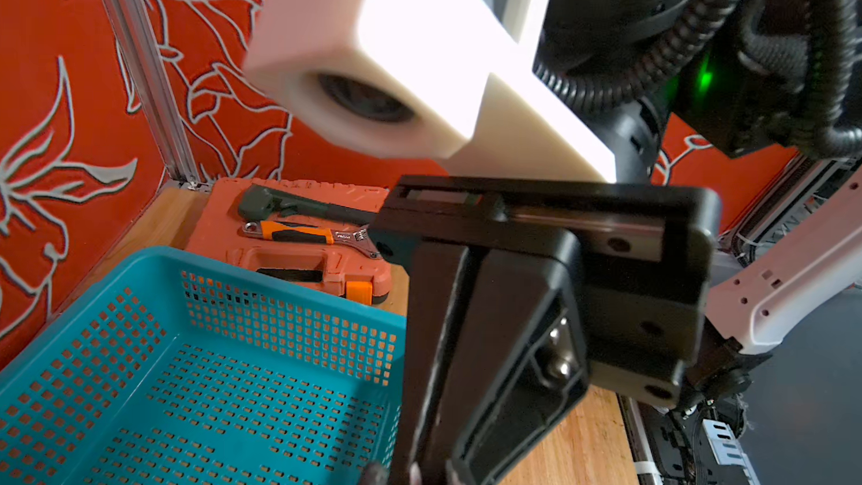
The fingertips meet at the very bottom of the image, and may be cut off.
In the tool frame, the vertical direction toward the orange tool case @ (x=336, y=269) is down.
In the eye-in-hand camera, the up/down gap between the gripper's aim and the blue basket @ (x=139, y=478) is 10.1 inches down.
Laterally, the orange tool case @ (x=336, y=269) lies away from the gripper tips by 4.0 inches left.
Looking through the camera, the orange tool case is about 20.1 inches away.
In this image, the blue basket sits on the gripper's left.
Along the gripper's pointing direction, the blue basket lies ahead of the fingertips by 7.2 inches.
